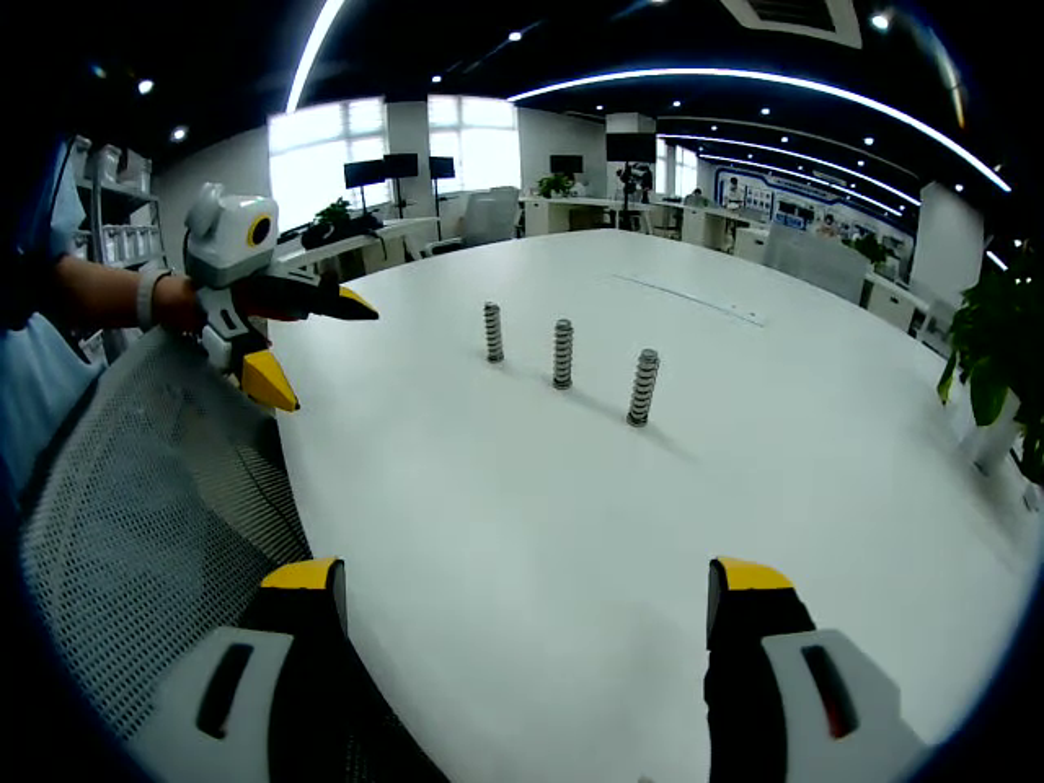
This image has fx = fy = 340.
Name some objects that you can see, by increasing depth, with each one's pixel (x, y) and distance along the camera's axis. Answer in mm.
white desk: [527, 473], 218 mm
metal spring: [648, 361], 224 mm
metal spring: [563, 328], 266 mm
metal spring: [493, 327], 317 mm
white desk: [296, 256], 1553 mm
gray office chair: [490, 216], 2398 mm
black monitor: [620, 147], 2906 mm
black monitor: [359, 173], 3184 mm
black monitor: [405, 165], 3566 mm
white desk: [552, 214], 3700 mm
black monitor: [441, 167], 3856 mm
green potted plant: [552, 185], 3899 mm
black monitor: [558, 163], 4749 mm

